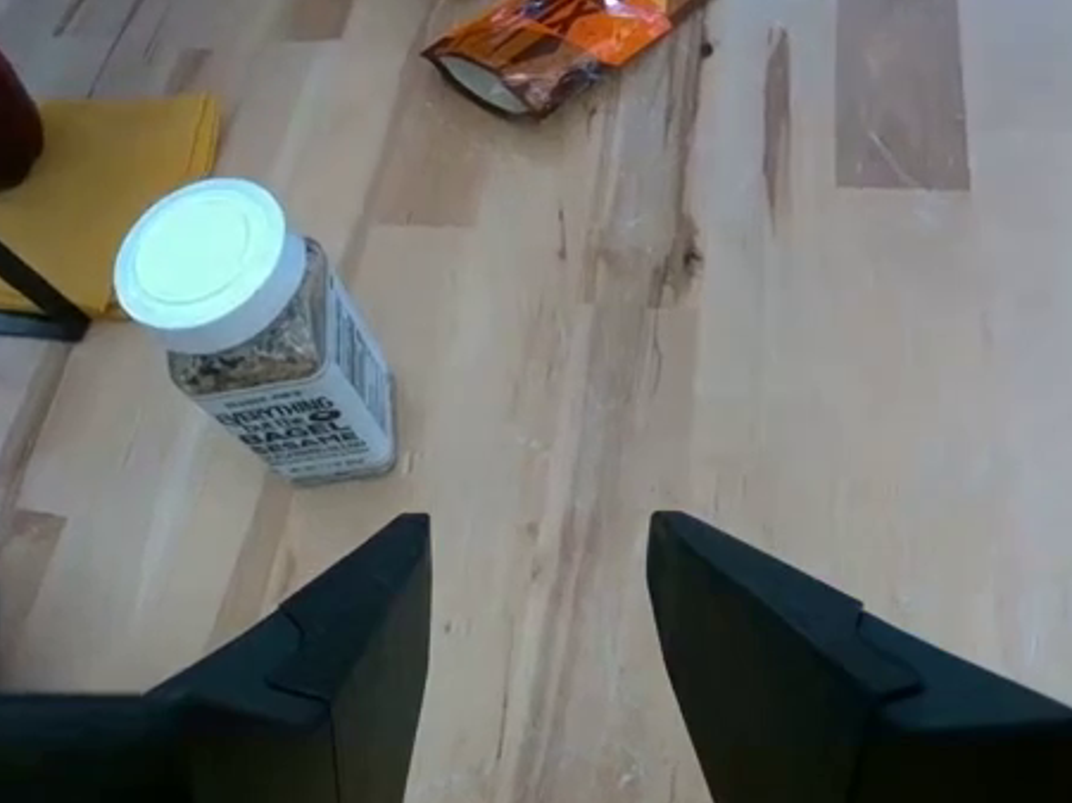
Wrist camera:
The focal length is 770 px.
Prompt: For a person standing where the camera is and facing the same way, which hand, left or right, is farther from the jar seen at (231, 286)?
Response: right

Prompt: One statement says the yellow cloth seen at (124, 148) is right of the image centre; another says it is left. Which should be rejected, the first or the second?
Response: the first

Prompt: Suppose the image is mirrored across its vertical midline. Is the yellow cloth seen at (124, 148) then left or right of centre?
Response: right

